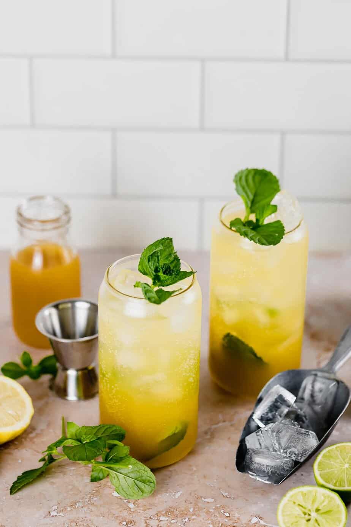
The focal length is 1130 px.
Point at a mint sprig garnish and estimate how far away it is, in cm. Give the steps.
Pixel: (88, 454)
Edge pixels: (45, 450), (154, 476)
Apparent span = √((154 − 45)² + (476 − 450)²) = 112 px
Physical span ≈ 7.8 cm
Depth = focal length × physical span ÷ apparent span = 1130 × 7.8 ÷ 112 = 78.7 cm
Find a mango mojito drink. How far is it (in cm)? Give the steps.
Pixel: (151, 352)
Edge pixels: (147, 248), (154, 467)
Apparent span = √((154 − 147)² + (467 − 248)²) = 219 px
Physical span ≈ 15.2 cm
Depth = focal length × physical span ÷ apparent span = 1130 × 15.2 ÷ 219 = 78.4 cm
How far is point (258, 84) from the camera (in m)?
1.009
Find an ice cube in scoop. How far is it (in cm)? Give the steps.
Pixel: (267, 465)
Edge pixels: (244, 461), (291, 469)
Apparent span = √((291 − 244)² + (469 − 461)²) = 48 px
Physical span ≈ 3.3 cm
Depth = focal length × physical span ÷ apparent span = 1130 × 3.3 ÷ 48 = 77.7 cm
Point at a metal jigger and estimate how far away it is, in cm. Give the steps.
Pixel: (72, 345)
Edge pixels: (65, 299), (79, 399)
Apparent span = √((79 − 65)² + (399 − 299)²) = 101 px
Physical span ≈ 7.9 cm
Depth = focal length × physical span ÷ apparent span = 1130 × 7.9 ÷ 101 = 88.4 cm
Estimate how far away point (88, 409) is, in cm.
87.1
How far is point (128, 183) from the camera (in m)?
1.057
